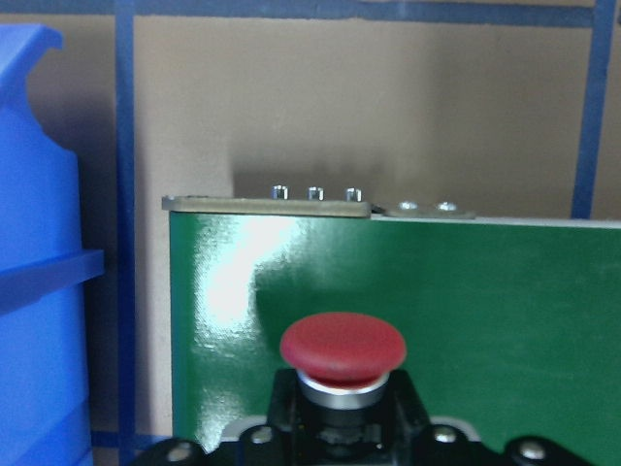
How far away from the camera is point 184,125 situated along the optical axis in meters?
0.238

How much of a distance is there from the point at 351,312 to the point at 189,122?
0.135 meters

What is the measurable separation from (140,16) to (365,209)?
16.2 cm

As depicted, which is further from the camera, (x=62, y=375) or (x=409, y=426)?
(x=62, y=375)

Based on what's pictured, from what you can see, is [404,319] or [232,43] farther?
[232,43]

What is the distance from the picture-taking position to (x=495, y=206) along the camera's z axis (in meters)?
0.233

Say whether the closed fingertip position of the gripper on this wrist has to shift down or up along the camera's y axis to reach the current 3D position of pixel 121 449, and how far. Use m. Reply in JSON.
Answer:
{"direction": "down", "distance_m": 0.068}

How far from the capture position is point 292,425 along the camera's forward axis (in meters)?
0.123

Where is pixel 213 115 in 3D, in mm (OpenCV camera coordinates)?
(-52, -63, 236)

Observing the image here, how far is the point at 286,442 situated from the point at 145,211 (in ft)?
0.554

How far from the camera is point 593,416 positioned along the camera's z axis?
17.8 centimetres

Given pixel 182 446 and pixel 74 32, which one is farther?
pixel 74 32

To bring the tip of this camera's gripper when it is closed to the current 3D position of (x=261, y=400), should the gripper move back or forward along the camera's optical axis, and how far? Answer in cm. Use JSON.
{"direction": "forward", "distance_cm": 2.4}

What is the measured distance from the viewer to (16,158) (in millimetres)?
188

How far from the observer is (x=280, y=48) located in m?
0.230

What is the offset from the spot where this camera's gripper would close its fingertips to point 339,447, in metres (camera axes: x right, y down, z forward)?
(-0.004, 0.008, -0.022)

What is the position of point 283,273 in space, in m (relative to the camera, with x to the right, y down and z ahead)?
(-0.011, 0.015, 0.176)

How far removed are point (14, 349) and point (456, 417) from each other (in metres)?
0.187

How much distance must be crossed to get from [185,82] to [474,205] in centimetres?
16.4

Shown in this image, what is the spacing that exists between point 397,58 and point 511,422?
17.5 cm

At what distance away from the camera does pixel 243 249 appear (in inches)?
6.88

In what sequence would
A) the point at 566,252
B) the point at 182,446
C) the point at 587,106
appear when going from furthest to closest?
the point at 587,106
the point at 566,252
the point at 182,446

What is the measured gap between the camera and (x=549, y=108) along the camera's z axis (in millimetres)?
226

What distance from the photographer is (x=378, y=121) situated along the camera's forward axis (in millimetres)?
232

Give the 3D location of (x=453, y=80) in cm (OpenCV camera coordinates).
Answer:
(7.1, -7.8, 22.7)

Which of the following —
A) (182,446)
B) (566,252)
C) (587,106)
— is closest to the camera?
(182,446)

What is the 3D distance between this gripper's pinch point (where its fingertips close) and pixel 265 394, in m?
0.040
